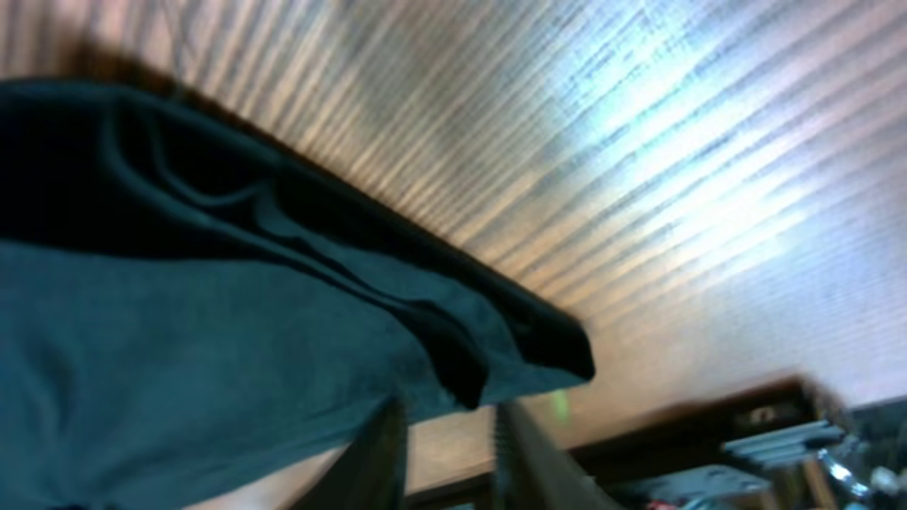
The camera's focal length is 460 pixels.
Must the jaws be moved left so they line up with the garment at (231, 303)?
yes
How deep is the garment relative to the fingertips, in the gripper's pointing direction?
Roughly 0.068 m ahead of the tips.
